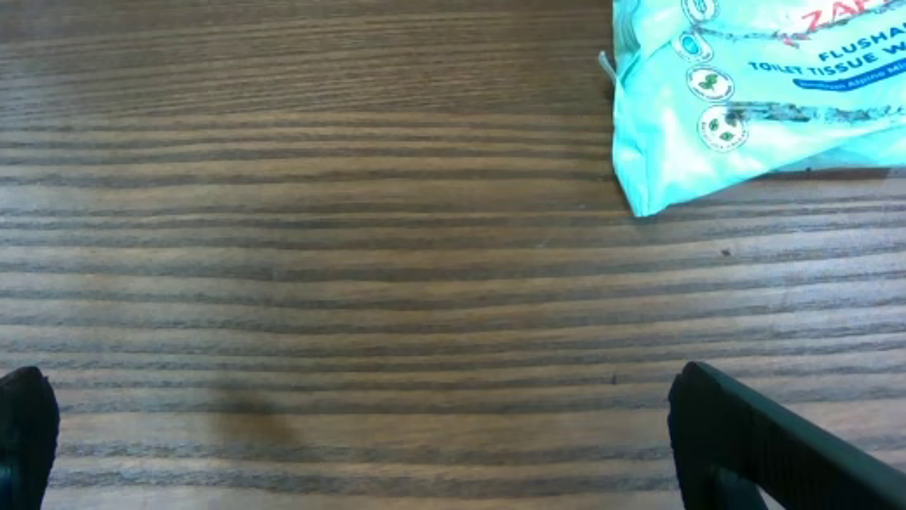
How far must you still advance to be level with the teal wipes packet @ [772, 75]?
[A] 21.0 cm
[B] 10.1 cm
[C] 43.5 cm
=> [B] 10.1 cm
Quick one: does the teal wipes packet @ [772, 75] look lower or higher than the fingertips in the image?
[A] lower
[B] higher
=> [B] higher
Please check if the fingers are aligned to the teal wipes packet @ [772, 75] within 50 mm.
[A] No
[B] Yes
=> [A] No
